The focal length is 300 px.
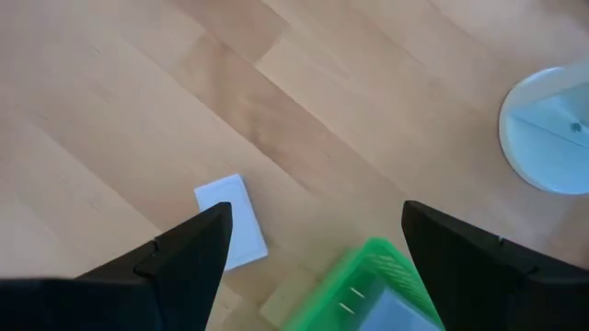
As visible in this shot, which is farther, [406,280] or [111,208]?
[111,208]

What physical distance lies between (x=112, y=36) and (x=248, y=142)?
13.5cm

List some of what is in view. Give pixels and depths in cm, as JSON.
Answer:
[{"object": "green tray", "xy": [369, 275], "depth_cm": 22.1}]

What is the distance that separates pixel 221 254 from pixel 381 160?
17.4 cm

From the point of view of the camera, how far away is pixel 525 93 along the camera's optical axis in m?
0.232

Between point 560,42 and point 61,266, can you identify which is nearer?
point 61,266

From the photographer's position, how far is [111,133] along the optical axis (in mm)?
226

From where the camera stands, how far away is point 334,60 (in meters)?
0.242

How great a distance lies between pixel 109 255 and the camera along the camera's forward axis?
0.219 m

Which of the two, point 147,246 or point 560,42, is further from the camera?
point 560,42

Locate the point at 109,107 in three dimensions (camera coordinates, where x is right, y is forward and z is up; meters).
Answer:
(-0.141, 0.228, 0.044)

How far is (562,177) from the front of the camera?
0.770ft

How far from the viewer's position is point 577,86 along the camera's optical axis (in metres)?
0.184

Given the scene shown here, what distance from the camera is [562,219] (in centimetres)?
24.3

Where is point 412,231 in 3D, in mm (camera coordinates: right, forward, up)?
(40, 100, -23)

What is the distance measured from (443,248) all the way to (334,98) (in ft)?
0.572

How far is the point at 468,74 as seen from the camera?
249mm

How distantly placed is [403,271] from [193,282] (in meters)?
0.143
